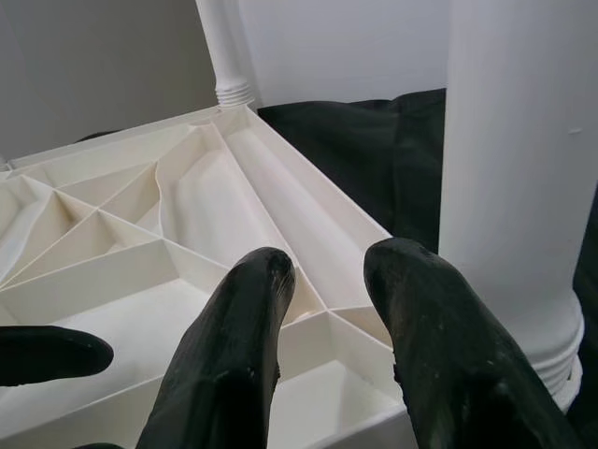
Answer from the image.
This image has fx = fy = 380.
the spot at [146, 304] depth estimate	23.5 cm
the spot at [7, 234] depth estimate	33.4 cm
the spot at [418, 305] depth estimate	7.0 cm
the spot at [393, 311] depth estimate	8.1 cm
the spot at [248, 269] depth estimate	7.9 cm
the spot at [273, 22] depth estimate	50.7 cm
